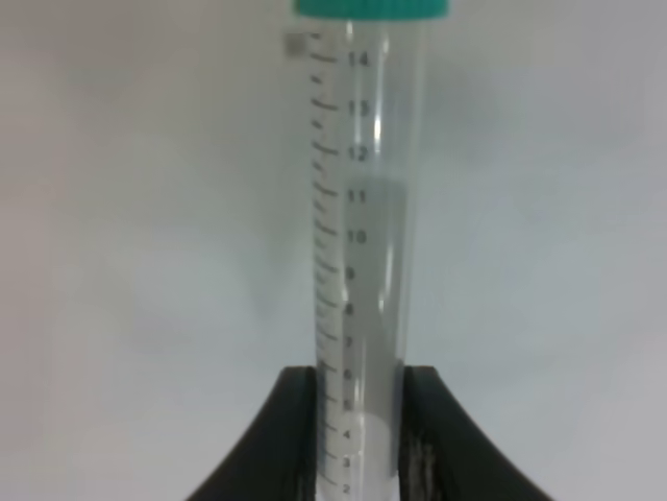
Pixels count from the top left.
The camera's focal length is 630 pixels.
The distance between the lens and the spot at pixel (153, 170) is 18.0 centimetres.
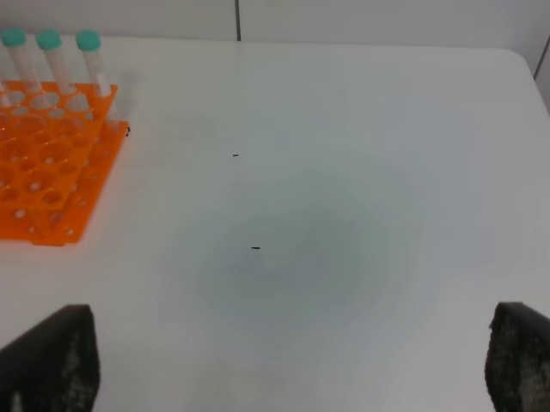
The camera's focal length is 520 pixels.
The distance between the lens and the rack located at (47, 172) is 43.7 centimetres.
